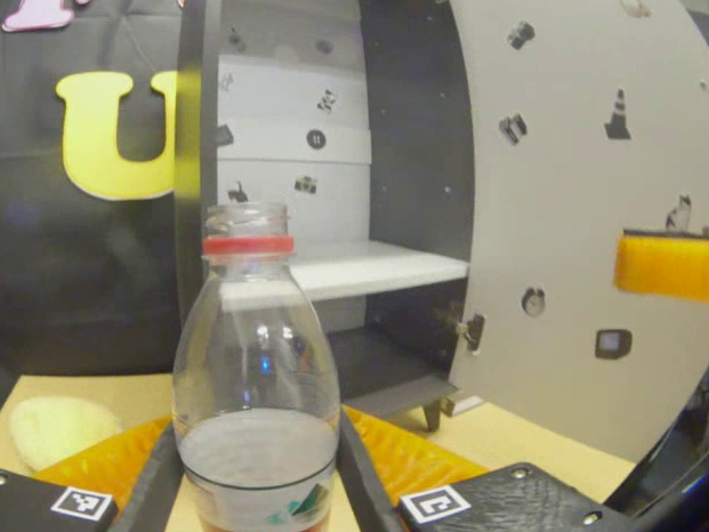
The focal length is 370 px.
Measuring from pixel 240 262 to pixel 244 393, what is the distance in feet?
0.15

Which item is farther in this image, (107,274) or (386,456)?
(107,274)

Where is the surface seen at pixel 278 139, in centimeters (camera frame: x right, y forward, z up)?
(-12.9, 60.3, 25.5)

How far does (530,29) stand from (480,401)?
0.74 metres

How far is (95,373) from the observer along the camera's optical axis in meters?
0.62

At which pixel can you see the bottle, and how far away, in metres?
(256, 388), 0.102 metres

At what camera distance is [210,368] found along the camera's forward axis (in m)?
0.10

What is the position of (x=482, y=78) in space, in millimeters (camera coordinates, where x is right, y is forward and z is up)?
(200, 433, 286)

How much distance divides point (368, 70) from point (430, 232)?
0.41 m

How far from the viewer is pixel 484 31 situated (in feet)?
1.30

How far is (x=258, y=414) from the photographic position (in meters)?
0.10

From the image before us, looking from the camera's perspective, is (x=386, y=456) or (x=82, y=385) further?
(x=82, y=385)

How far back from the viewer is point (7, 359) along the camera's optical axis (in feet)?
1.62

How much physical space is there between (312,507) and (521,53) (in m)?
0.53

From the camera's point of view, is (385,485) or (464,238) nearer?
(385,485)

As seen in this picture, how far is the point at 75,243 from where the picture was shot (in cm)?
55.1

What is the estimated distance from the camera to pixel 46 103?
18.10 inches

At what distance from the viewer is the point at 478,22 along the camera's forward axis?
39.8 cm
